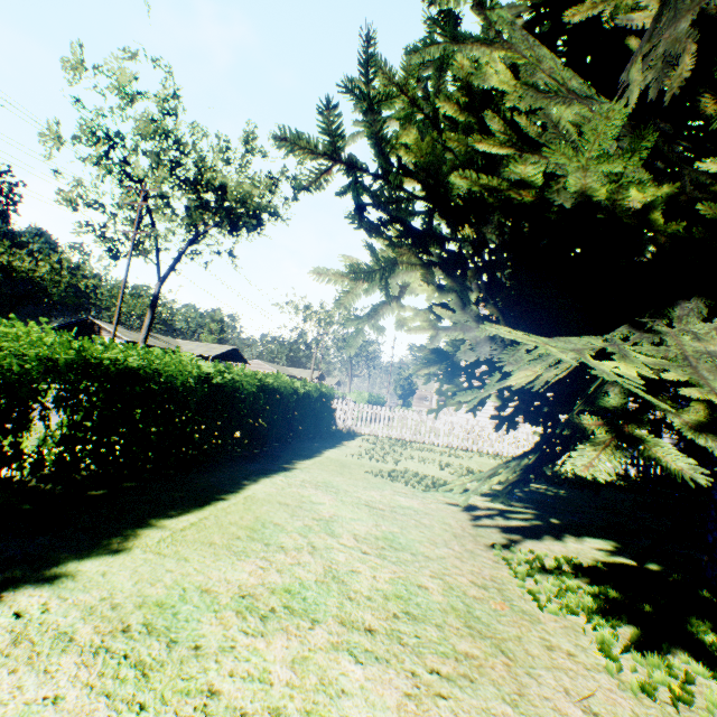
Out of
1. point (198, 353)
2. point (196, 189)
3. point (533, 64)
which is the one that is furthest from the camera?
point (198, 353)

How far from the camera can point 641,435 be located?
7.03ft

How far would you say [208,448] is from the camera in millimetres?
6484

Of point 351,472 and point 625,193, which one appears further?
point 351,472

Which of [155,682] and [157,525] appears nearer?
[155,682]

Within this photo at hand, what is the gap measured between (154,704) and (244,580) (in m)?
1.16

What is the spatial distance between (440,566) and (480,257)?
328cm

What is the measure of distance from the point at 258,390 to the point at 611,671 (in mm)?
6728

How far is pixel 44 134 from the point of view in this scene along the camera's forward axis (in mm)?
22891

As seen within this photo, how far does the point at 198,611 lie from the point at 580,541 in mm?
4990

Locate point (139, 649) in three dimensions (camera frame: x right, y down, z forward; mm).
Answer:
(-1233, 1636, 2018)

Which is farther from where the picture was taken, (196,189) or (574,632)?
(196,189)

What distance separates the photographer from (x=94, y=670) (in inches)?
72.4

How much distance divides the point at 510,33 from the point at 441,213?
1.56 m

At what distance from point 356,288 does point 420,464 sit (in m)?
6.00

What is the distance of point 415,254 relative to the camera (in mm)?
3498

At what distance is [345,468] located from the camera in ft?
25.4

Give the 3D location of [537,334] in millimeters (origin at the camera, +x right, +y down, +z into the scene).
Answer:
(2276, -307, 4566)

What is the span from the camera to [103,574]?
8.80 feet

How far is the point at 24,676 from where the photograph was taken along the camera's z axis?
69.0 inches

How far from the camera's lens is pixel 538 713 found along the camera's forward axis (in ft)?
6.43

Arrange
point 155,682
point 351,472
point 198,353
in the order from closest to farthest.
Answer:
point 155,682, point 351,472, point 198,353

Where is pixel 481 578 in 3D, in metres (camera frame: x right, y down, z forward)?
(1.18, 2.13, 3.46)
